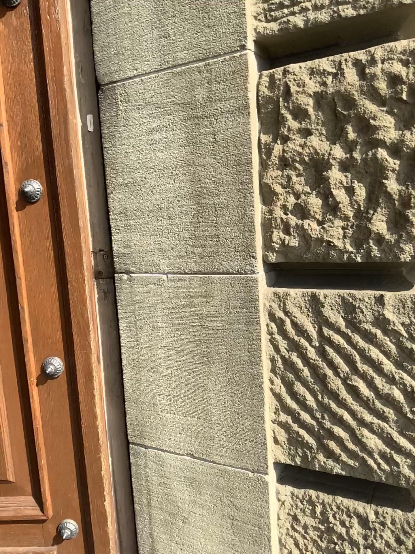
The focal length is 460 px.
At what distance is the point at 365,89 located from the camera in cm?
95

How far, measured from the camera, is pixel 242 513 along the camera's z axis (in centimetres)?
121

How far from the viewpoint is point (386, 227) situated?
0.97m

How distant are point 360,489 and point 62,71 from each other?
52.3 inches

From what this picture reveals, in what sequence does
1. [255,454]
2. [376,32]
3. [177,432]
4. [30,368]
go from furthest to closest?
[30,368] → [177,432] → [255,454] → [376,32]

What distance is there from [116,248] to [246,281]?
0.40 m

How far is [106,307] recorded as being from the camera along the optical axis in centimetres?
139

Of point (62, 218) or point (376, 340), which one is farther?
point (62, 218)

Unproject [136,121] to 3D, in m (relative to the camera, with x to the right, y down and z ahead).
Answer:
(-0.18, -0.39, 1.21)

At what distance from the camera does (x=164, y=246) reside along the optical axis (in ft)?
3.99

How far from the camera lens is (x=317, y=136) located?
1.01 m

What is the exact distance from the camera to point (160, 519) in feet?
4.43

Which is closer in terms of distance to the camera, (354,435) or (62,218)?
(354,435)

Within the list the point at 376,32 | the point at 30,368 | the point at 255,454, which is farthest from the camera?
the point at 30,368

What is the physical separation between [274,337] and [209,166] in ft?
1.46

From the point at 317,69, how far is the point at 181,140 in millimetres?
358

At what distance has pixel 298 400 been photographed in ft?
3.66

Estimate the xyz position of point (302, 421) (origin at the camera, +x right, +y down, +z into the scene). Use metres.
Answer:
(0.23, 0.37, 1.12)

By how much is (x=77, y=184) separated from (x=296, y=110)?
63cm

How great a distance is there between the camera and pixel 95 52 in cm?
124

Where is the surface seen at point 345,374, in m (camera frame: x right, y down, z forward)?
(0.32, 0.24, 1.05)

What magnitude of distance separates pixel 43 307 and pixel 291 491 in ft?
2.80

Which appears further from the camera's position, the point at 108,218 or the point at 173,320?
the point at 108,218
